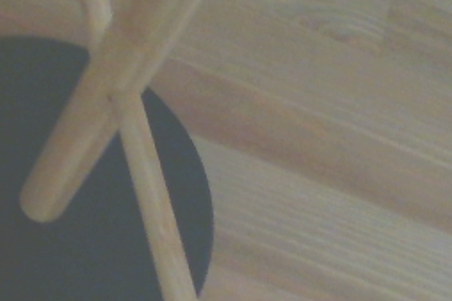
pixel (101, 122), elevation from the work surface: 115 millimeters.
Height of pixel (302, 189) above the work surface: 0 millimeters.
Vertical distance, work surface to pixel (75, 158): 82 millimeters.
